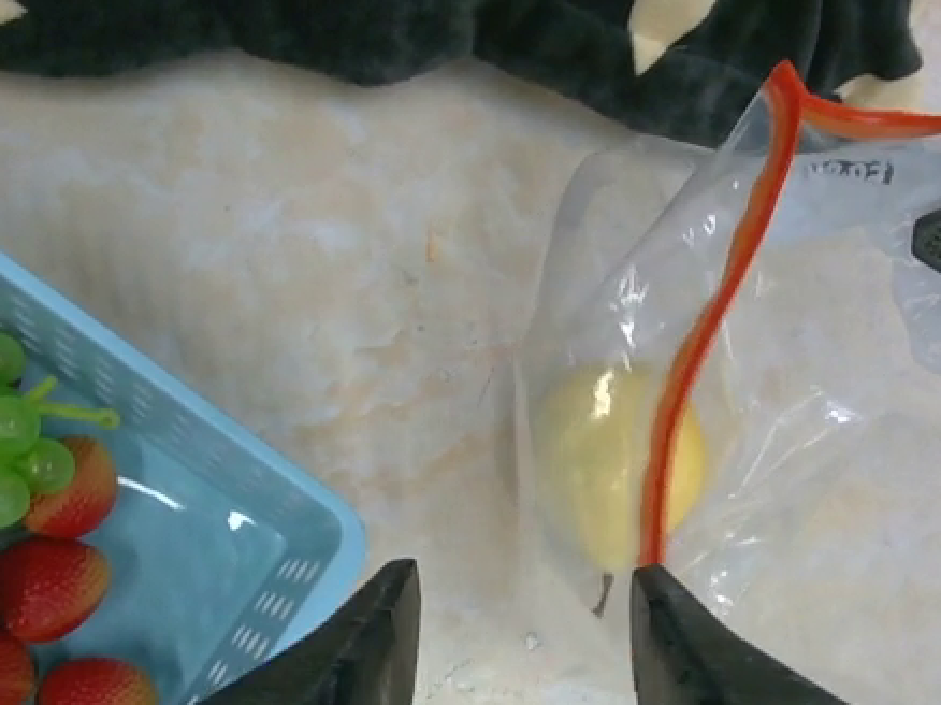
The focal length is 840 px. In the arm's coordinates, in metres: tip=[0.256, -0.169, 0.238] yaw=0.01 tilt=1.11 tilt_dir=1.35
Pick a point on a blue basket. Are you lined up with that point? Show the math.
Blue basket: pixel (233, 551)
Going straight down, the gripper lands at: (314, 619)
Offset right in the picture ≈ -0.034 m
Offset up in the picture ≈ 0.026 m
Picture right, in the arm's axes = (cos(yaw), sin(yaw)) = (cos(0.01), sin(0.01)) = (1.000, 0.010)
Picture up, in the arm's axes = (-sin(yaw), cos(yaw)) = (-0.010, 1.000)
Move = offset right × picture right + offset up × picture up = -0.034 × (1.000, 0.010) + 0.026 × (-0.010, 1.000) = (-0.034, 0.026) m
Target = tip + move = (0.256, -0.169) + (-0.034, 0.026) = (0.222, -0.143) m
Length of the move = √((-0.034)² + 0.026²) = 0.043 m
Lined up (within 0.02 m)? 0.043 ≥ 0.02, so no
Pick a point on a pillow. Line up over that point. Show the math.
Pillow: pixel (667, 46)
Going straight down, the gripper lands at: (314, 619)
Offset right in the picture ≈ 0.131 m
Offset up in the picture ≈ 0.251 m
Picture right, in the arm's axes = (cos(yaw), sin(yaw)) = (cos(0.01), sin(0.01)) = (1.000, 0.010)
Picture up, in the arm's axes = (-sin(yaw), cos(yaw)) = (-0.010, 1.000)
Move = offset right × picture right + offset up × picture up = 0.131 × (1.000, 0.010) + 0.251 × (-0.010, 1.000) = (0.128, 0.252) m
Target = tip + move = (0.256, -0.169) + (0.128, 0.252) = (0.384, 0.083) m
Length of the move = √(0.128² + 0.252²) = 0.283 m
Lined up before the move (within 0.02 m)? 0.283 ≥ 0.02, so no
